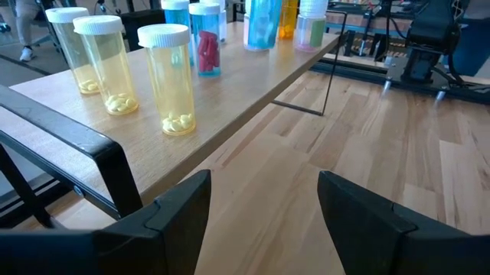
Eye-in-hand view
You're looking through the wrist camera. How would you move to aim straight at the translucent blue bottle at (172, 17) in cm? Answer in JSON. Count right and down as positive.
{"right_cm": -8.1, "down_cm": -8.4}
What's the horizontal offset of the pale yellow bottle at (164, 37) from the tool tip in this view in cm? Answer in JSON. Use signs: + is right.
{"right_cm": -5.1}
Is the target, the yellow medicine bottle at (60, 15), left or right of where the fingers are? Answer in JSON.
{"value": "left"}
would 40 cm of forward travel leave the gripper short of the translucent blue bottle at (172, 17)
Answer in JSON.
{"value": false}
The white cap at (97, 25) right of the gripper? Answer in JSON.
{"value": false}
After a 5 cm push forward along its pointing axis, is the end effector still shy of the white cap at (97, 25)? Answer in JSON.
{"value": true}
